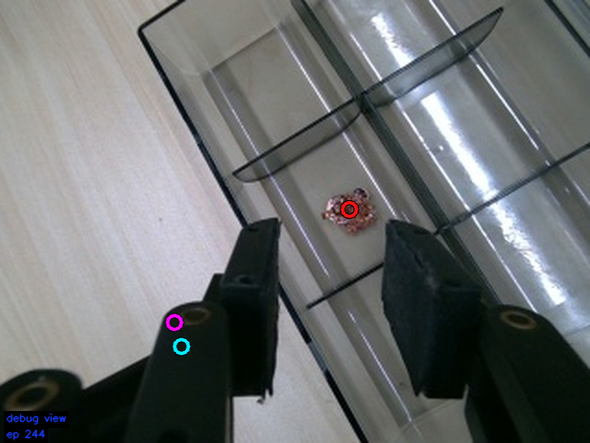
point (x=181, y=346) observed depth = 6.1 centimeters
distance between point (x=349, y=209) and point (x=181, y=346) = 12.2 centimeters
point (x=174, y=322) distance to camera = 6.7 centimeters
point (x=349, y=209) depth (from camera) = 17.3 centimeters
